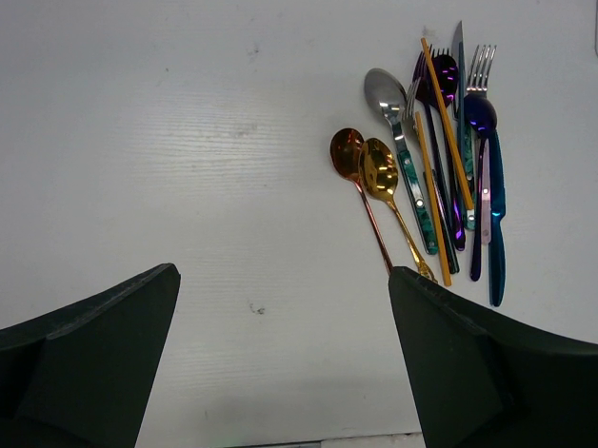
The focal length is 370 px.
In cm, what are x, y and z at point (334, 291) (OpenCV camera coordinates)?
(3.7, 7.1, 38.8)

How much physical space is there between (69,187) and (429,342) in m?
0.380

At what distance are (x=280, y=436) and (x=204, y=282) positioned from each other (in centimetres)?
17.6

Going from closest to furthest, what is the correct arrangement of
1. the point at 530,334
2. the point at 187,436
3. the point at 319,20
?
the point at 530,334, the point at 187,436, the point at 319,20

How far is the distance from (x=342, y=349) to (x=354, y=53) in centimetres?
31.6

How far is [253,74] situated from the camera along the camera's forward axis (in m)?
0.392

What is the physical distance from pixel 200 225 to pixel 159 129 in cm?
10.7

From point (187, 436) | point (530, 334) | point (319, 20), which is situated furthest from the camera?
point (319, 20)

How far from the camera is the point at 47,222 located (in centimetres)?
36.4

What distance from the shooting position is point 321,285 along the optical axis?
1.271 feet

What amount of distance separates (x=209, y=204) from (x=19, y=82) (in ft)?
0.734

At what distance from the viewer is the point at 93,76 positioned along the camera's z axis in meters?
0.376

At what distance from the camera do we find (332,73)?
0.400 m

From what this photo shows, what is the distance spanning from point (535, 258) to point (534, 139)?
0.441 ft

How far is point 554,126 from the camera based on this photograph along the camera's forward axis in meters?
0.423

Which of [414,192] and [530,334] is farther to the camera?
[414,192]

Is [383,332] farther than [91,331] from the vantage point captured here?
Yes

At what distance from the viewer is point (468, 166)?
0.402 m

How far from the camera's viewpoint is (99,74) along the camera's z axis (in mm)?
377

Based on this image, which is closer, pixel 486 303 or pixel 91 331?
pixel 91 331

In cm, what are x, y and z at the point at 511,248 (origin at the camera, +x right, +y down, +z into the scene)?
(23.6, 2.8, 41.0)

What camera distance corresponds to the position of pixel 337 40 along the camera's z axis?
1.322ft

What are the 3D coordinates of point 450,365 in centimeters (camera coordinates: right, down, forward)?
(3.8, 3.6, 9.3)
